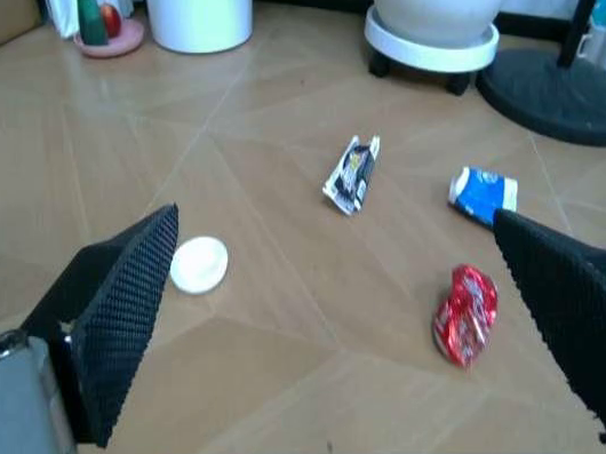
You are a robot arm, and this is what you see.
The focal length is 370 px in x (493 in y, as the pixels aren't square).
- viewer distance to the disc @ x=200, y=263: 614 millimeters
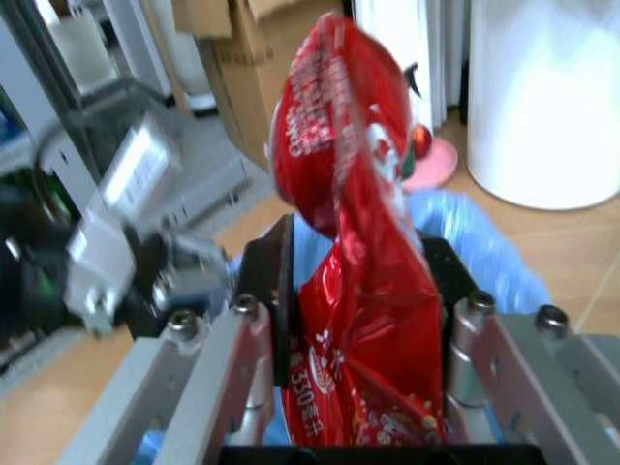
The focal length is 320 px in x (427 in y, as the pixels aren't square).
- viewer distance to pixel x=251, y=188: 1069 millimeters
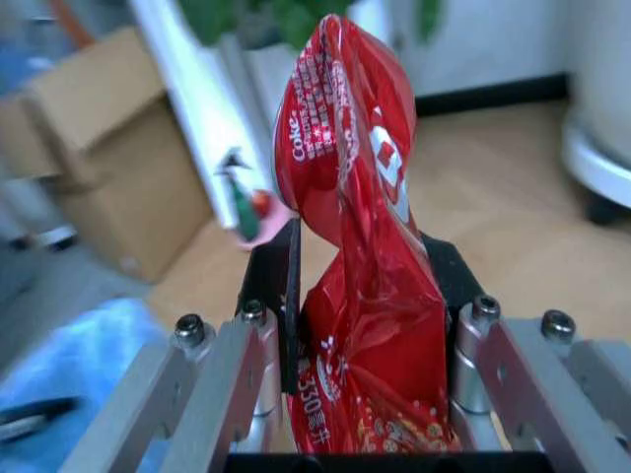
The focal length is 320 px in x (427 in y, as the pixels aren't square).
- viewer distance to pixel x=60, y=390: 320 millimeters
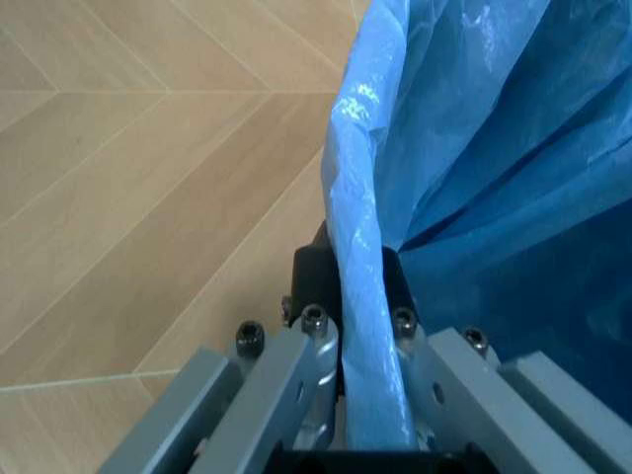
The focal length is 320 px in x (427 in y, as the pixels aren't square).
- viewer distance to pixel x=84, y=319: 430 millimeters
